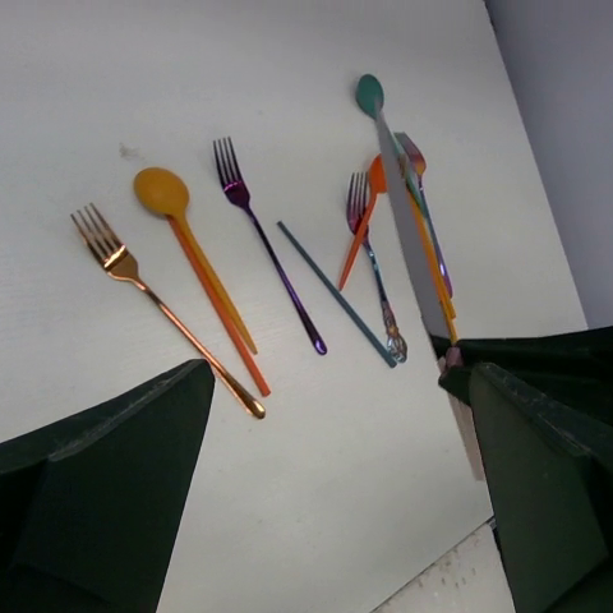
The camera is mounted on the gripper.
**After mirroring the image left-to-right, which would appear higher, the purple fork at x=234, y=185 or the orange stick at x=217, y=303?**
the purple fork

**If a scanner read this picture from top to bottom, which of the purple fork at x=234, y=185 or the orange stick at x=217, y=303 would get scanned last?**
the orange stick

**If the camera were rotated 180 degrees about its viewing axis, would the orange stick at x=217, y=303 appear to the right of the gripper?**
yes

